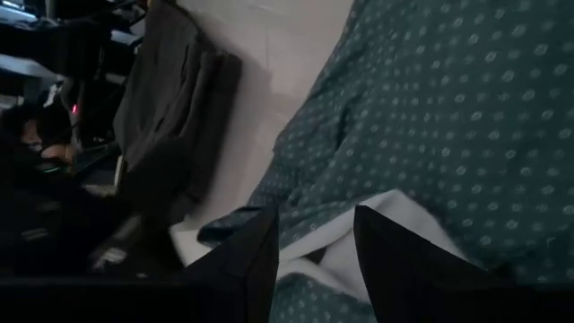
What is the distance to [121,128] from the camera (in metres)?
0.477

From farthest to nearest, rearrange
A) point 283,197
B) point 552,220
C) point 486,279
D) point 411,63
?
1. point 283,197
2. point 411,63
3. point 552,220
4. point 486,279

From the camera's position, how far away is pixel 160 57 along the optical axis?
0.432m

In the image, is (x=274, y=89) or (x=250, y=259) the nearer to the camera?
(x=250, y=259)

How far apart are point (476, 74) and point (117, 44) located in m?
0.542

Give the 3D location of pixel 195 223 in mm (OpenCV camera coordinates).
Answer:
(-124, 83, 394)

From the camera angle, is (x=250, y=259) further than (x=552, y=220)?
No

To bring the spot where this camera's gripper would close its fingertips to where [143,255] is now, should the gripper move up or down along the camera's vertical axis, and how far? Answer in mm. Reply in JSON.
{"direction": "down", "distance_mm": 44}

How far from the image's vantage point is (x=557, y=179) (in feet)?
0.417

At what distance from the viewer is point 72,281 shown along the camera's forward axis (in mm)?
34

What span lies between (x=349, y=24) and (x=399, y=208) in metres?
0.135

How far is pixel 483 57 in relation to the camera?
0.146 m

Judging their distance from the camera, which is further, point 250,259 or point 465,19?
point 465,19

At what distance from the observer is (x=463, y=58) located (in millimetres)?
153

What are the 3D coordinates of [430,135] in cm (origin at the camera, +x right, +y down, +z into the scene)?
(8.2, -1.6, 16.6)

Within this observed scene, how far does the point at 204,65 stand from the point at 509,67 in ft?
0.899

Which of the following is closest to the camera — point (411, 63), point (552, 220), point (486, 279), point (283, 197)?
point (486, 279)

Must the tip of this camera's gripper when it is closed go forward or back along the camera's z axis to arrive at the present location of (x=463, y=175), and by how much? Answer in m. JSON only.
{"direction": "forward", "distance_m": 0.041}

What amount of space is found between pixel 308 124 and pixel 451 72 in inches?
4.11

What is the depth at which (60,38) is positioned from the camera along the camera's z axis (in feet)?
1.404

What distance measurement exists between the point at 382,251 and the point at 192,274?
1.94 inches

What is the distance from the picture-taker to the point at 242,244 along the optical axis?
0.230 feet

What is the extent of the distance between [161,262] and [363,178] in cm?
15.0

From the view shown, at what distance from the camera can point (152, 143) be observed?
358 mm

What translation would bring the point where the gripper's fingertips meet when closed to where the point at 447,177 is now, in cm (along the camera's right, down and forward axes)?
(7.6, -1.1, 4.7)

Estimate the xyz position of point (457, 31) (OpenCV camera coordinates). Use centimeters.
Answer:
(9.3, -7.1, 15.6)

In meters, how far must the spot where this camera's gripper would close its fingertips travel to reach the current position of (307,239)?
0.098
